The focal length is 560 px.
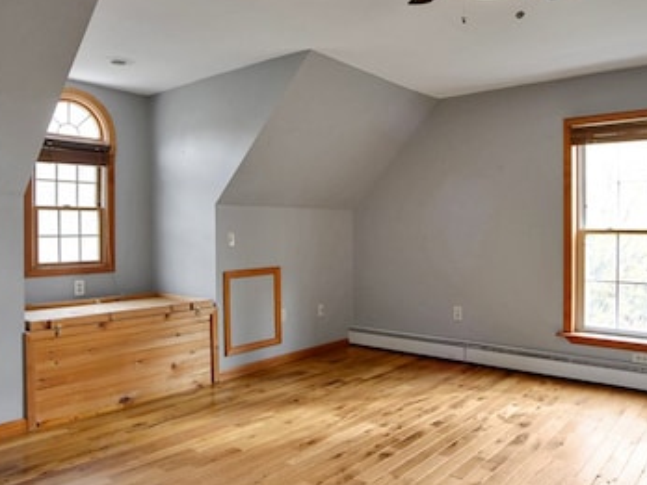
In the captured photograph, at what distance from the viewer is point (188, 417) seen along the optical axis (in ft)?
12.2

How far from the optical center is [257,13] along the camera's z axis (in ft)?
10.1

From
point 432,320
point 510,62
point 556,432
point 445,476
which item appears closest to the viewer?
point 445,476

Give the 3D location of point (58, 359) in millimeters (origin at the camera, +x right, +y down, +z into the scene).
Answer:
(-1694, 745, 3618)

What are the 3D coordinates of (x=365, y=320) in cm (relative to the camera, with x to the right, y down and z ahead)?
(44, 80, 580)

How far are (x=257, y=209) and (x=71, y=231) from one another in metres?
1.52

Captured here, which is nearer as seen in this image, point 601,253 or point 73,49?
point 73,49

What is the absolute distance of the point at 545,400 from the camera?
156 inches

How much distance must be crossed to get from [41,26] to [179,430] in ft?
7.87

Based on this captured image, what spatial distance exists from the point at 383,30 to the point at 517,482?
2.60 meters

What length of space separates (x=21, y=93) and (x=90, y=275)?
6.37ft

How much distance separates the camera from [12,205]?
11.4 feet

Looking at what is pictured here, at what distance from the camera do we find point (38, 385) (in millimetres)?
3519

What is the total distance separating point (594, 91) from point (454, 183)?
53.7 inches

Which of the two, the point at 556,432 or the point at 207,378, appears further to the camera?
the point at 207,378

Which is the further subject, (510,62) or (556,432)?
(510,62)

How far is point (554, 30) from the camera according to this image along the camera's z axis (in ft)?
11.0

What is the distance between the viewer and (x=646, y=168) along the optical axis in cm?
417

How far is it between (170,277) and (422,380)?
2306 mm

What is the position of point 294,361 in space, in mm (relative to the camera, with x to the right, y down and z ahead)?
(-260, 1085, 5161)

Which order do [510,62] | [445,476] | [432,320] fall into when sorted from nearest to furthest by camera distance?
[445,476] → [510,62] → [432,320]

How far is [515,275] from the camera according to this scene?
476 cm

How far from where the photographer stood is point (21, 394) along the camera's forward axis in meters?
3.49
